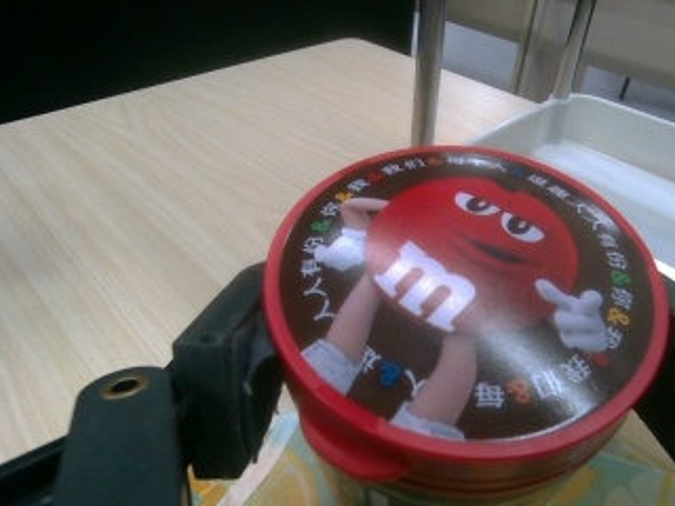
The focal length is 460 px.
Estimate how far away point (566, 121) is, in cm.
36.8
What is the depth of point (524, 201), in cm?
8.9
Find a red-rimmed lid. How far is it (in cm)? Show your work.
Location: (467, 300)
Endpoints: (273, 329), (658, 279)
Size in the image = √((658 - 273)² + (329 - 279)²) = 388 px
True size ≈ 6.4 cm
Distance from the camera = focal length × true size / size in the image = 460 × 6.4 / 388 = 7.6 cm
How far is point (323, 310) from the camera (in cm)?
7.1
